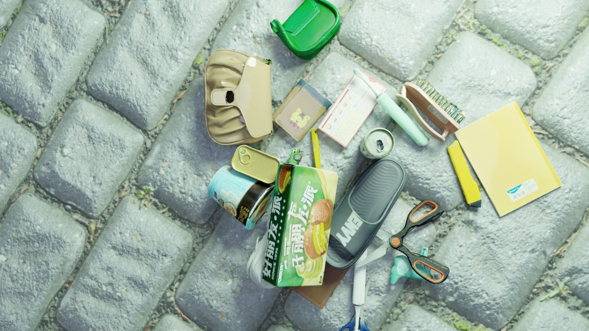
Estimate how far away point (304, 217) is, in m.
0.821
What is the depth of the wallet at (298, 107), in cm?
93.0
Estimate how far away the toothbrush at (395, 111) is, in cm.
89.2
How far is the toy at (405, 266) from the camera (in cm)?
91.6
